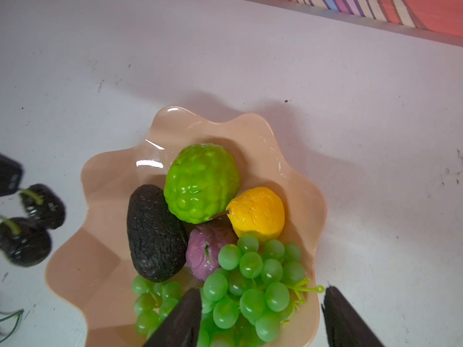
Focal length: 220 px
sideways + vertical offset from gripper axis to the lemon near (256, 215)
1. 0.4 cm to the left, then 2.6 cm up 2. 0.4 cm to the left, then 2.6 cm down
2.
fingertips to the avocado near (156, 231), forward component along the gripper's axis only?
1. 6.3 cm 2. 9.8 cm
2.
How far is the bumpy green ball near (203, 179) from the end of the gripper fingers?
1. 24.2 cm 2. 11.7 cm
2.
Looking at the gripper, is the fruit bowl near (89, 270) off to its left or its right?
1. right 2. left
2.
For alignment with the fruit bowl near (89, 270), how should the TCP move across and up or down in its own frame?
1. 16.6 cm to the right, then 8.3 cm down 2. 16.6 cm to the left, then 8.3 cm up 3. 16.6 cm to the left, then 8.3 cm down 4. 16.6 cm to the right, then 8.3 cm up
3.
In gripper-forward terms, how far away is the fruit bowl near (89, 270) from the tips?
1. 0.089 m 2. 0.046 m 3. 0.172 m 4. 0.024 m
1.
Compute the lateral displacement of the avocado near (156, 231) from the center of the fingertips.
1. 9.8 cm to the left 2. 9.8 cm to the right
1.
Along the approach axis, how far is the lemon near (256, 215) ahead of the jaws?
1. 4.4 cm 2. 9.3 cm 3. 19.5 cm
2.
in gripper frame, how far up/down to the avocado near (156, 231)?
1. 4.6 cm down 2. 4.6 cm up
1.
